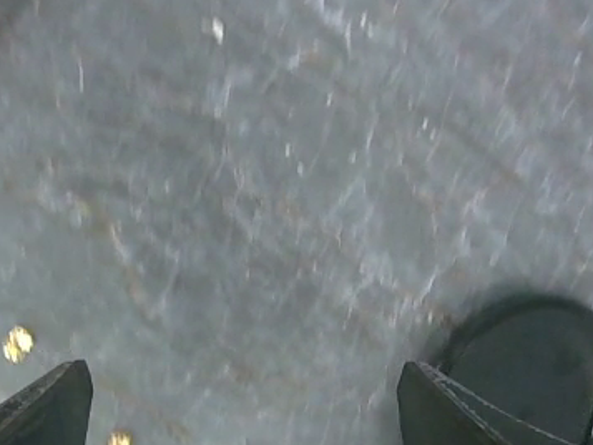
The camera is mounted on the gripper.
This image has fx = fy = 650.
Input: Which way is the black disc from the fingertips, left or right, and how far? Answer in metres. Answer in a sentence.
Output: To be in line with the black disc, the fingertips should slide 0.168 meters right.
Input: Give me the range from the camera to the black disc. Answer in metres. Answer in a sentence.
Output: Along the camera's viewing axis, the black disc is 0.366 meters out.
